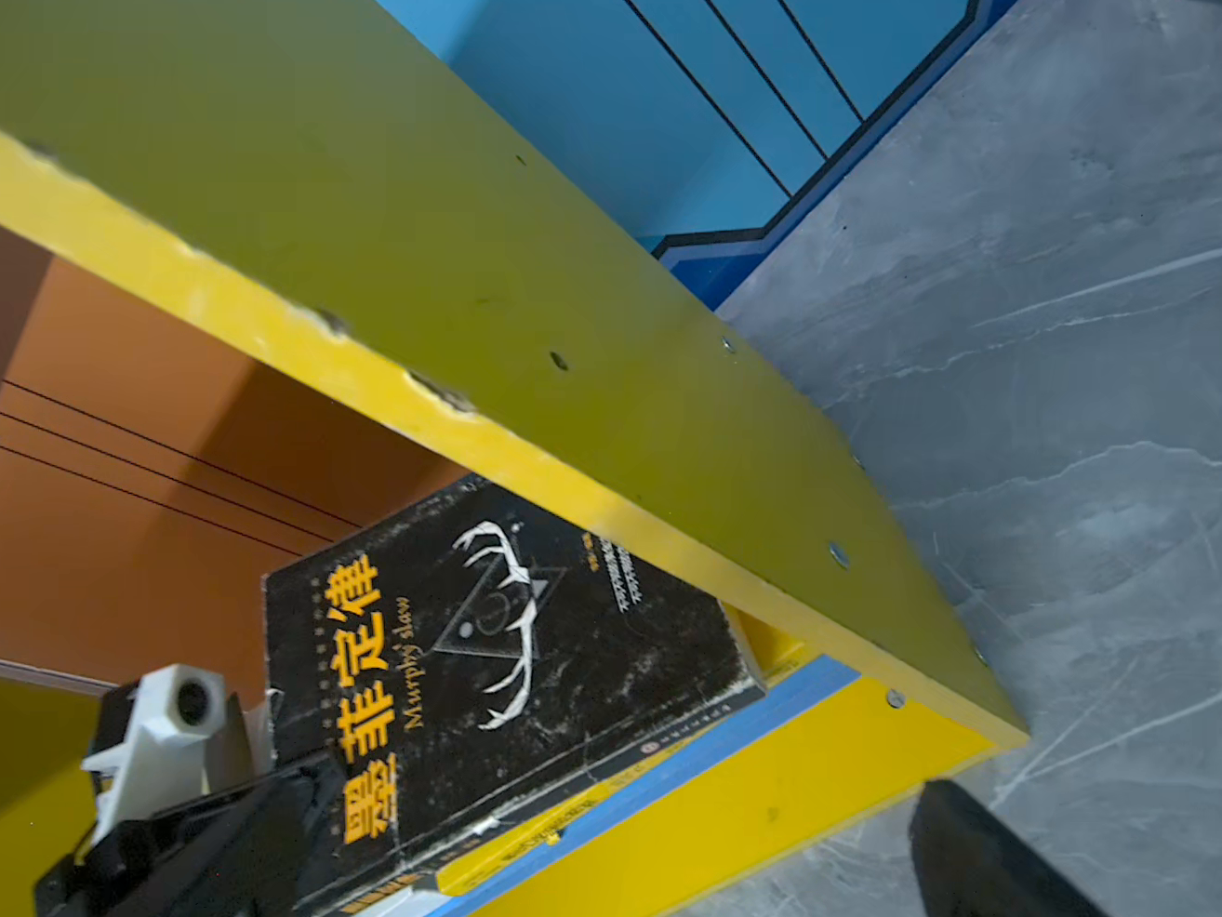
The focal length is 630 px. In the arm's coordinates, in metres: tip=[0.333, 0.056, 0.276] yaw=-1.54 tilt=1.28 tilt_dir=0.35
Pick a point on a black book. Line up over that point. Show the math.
Black book: pixel (504, 650)
Spot straight below the gripper: (1106, 915)
Error right in the image ≈ -0.125 m
Error up in the image ≈ 0.082 m
Image right, in the arm's axes = (cos(yaw), sin(yaw)) = (cos(-1.54), sin(-1.54)) = (0.031, -1.000)
Image up, in the arm's axes = (-sin(yaw), cos(yaw)) = (1.000, 0.031)
Move = error right × image right + error up × image up = -0.125 × (0.031, -1.000) + 0.082 × (1.000, 0.031) = (0.078, 0.128) m
Goal = tip + move = (0.333, 0.056) + (0.078, 0.128) = (0.411, 0.184) m
Length of the move = √(0.078² + 0.128²) = 0.150 m
Lined up before the move (within 0.02 m)? 0.150 ≥ 0.02, so no
